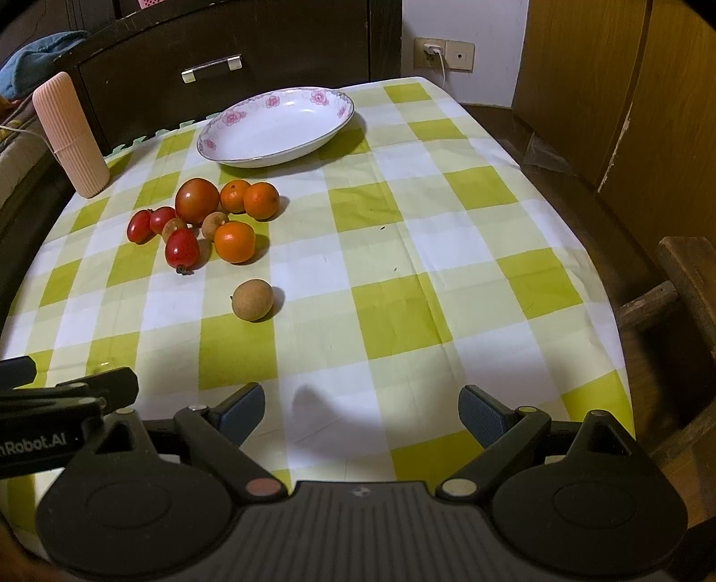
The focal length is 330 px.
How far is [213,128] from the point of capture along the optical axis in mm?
339

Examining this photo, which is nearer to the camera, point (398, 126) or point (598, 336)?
point (598, 336)

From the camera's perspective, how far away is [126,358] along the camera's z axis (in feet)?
0.68

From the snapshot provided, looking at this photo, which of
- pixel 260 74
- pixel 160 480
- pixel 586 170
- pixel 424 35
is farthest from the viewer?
pixel 424 35

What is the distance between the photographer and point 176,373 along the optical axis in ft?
0.66

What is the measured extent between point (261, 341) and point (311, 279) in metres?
0.06

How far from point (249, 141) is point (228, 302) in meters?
0.23

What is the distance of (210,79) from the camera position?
369 mm

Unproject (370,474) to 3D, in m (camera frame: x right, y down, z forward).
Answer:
(0.005, 0.089, 0.166)

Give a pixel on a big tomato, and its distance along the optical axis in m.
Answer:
(197,200), 0.255 m

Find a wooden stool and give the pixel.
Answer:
(685, 278)

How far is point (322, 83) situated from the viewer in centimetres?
41.4

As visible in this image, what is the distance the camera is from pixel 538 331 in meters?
0.20

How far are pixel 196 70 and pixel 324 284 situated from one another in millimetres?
394

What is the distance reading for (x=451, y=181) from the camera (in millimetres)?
292

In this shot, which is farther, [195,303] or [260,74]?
[260,74]

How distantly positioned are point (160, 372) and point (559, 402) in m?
0.27

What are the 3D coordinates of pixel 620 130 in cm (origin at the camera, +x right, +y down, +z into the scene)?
(51.7, -36.1, 43.8)

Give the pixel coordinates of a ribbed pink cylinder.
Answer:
(72, 137)

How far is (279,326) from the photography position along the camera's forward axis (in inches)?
8.68
